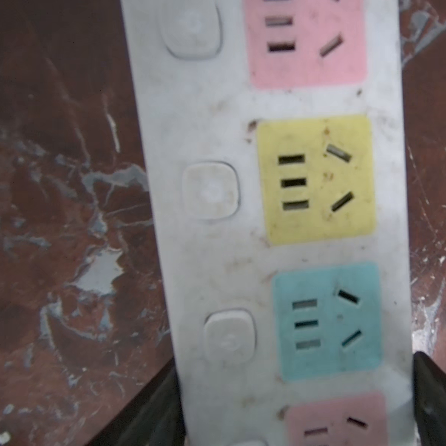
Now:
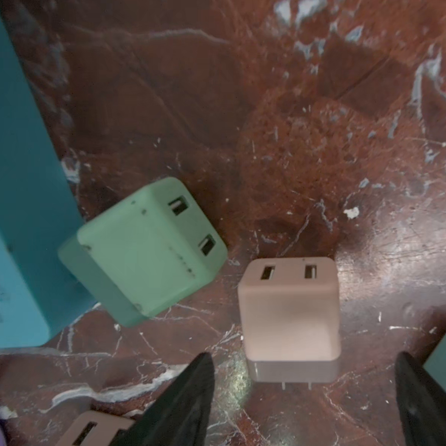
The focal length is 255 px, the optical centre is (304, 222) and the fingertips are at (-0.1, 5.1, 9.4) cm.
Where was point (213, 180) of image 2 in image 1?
out of view
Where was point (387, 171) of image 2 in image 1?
[32, 396]
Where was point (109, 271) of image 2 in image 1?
out of view
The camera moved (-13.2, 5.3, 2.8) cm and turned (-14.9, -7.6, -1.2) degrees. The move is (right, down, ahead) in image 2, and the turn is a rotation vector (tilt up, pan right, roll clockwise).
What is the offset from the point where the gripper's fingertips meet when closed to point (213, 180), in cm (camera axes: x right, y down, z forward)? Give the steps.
In image 1: out of view, so can't triangulate
Depth ≈ 10.9 cm
Right of the camera = (x − centre x) × depth / focal length = (213 − 304) × 10.9 / 255 = -3.9 cm
Down from the camera = (y − centre y) × depth / focal length = (180 − 222) × 10.9 / 255 = -1.8 cm
Offset = (right, down, depth) − fingertips = (-3.9, -1.8, 10.9) − (-0.1, 5.1, 9.4) = (-3.8, -6.9, 1.5) cm
Is that point where the fingertips would close? no
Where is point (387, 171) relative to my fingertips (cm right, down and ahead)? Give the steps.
In image 1: (32, 396)
Lens distortion: small
With the camera's turn undone = (32, 396) rotated by (14.9, 7.6, 1.2) degrees = (118, 295)
Parallax in x = 118 − 387 = -269 px
Pixels from centre = 118 − 304 = -186 px
Depth = (focal length × move right − pixels from centre × move ahead) / parallax = (255 × (-13.2) − (-186) × 2.8) / (-269) = (-3366 − (-520.8)) / (-269) = -2845.2 / (-269) = 10.6 cm
Right of the camera = (x − centre x) × depth / focal length = (387 − 304) × 10.6 / 255 = 3.5 cm
Down from the camera = (y − centre y) × depth / focal length = (171 − 222) × 10.6 / 255 = -2.1 cm
Offset = (right, down, depth) − fingertips = (3.5, -2.1, 10.6) − (-0.1, 5.1, 9.4) = (3.6, -7.2, 1.2) cm
Is that point where the fingertips would close? no
